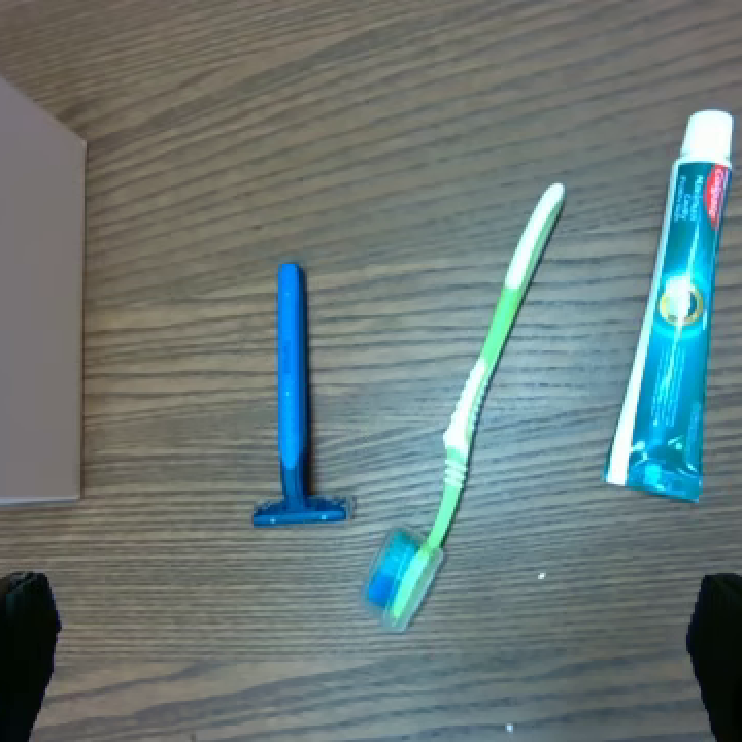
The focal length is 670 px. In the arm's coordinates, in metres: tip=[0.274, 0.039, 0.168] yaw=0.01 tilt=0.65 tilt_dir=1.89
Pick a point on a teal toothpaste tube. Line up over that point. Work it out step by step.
Teal toothpaste tube: pixel (654, 456)
Spot straight below the gripper: (466, 537)
Gap right in the image ≈ 0.070 m
Gap up in the image ≈ 0.030 m
Image right, in the arm's axes = (cos(yaw), sin(yaw)) = (cos(0.01), sin(0.01)) = (1.000, 0.010)
Image up, in the arm's axes = (-sin(yaw), cos(yaw)) = (-0.010, 1.000)
Move = gap right × image right + gap up × image up = 0.070 × (1.000, 0.010) + 0.030 × (-0.010, 1.000) = (0.070, 0.031) m
New position = tip + move = (0.274, 0.039) + (0.070, 0.031) = (0.344, 0.070) m
Length of the move = √(0.070² + 0.031²) = 0.077 m
Lined up already (within 0.02 m)? 0.077 ≥ 0.02, so no
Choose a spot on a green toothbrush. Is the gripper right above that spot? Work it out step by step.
Green toothbrush: pixel (407, 563)
Spot straight below the gripper: (466, 537)
Gap right in the image ≈ -0.022 m
Gap up in the image ≈ -0.010 m
Image right, in the arm's axes = (cos(yaw), sin(yaw)) = (cos(0.01), sin(0.01)) = (1.000, 0.010)
Image up, in the arm's axes = (-sin(yaw), cos(yaw)) = (-0.010, 1.000)
Move = gap right × image right + gap up × image up = -0.022 × (1.000, 0.010) + (-0.010) × (-0.010, 1.000) = (-0.022, -0.010) m
New position = tip + move = (0.274, 0.039) + (-0.022, -0.010) = (0.252, 0.029) m
Length of the move = √((-0.022)² + (-0.010)²) = 0.024 m
Lined up (within 0.02 m)? 0.024 ≥ 0.02, so no
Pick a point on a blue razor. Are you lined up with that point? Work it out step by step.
Blue razor: pixel (301, 508)
Spot straight below the gripper: (466, 537)
Gap right in the image ≈ -0.065 m
Gap up in the image ≈ 0.011 m
Image right, in the arm's axes = (cos(yaw), sin(yaw)) = (cos(0.01), sin(0.01)) = (1.000, 0.010)
Image up, in the arm's axes = (-sin(yaw), cos(yaw)) = (-0.010, 1.000)
Move = gap right × image right + gap up × image up = -0.065 × (1.000, 0.010) + 0.011 × (-0.010, 1.000) = (-0.065, 0.010) m
New position = tip + move = (0.274, 0.039) + (-0.065, 0.010) = (0.209, 0.049) m
Length of the move = √((-0.065)² + 0.010²) = 0.066 m
Lined up (within 0.02 m)? 0.066 ≥ 0.02, so no
